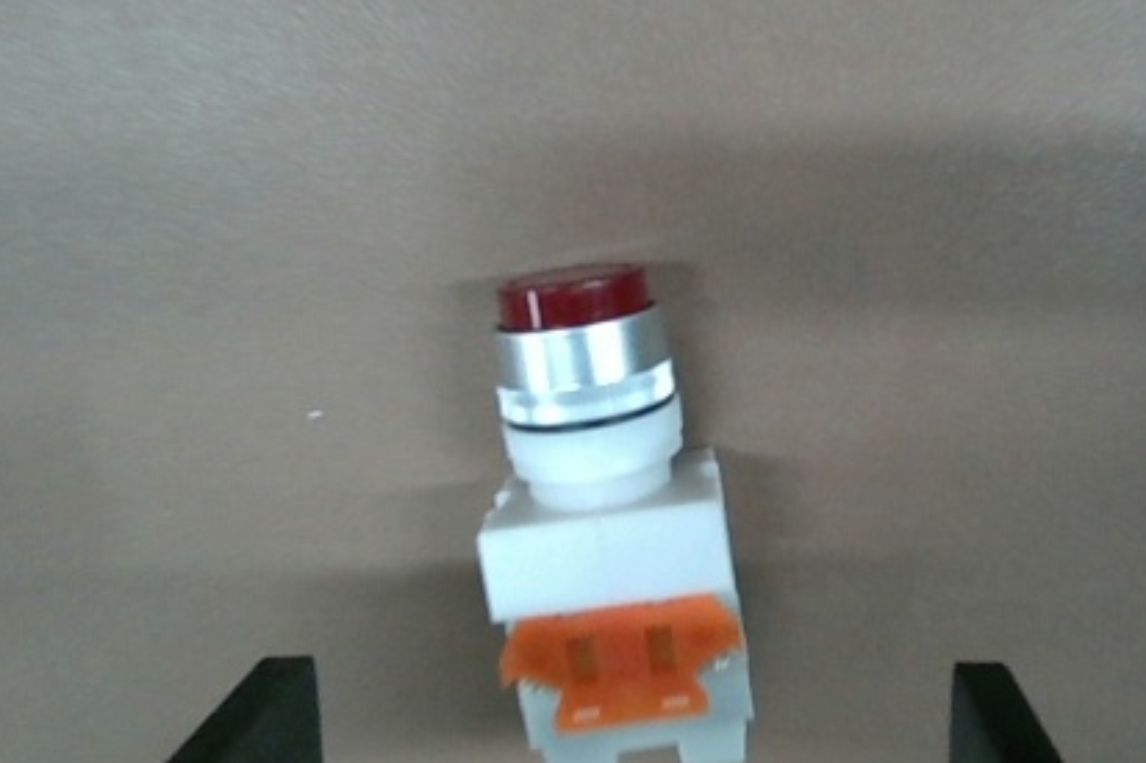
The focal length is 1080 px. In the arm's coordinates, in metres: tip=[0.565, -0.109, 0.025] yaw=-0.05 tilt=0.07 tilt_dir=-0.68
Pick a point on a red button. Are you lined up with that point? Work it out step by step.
Red button: at (611, 528)
Where the gripper would land: (635, 723)
Offset right in the picture ~ -0.002 m
Offset up in the picture ~ 0.030 m
Picture right, in the arm's axes = (cos(yaw), sin(yaw)) = (cos(-0.05), sin(-0.05)) = (0.999, -0.050)
Picture up, in the arm's axes = (-sin(yaw), cos(yaw)) = (0.050, 0.999)
Move = offset right * picture right + offset up * picture up = -0.002 * (0.999, -0.050) + 0.030 * (0.050, 0.999) = (0.000, 0.030) m
Goal = tip + move = (0.565, -0.109) + (0.000, 0.030) = (0.565, -0.079) m
Length of the move = sqrt(0.000**2 + 0.030**2) = 0.030 m
Lined up (within 0.02 m)? 0.030 >= 0.02, so no
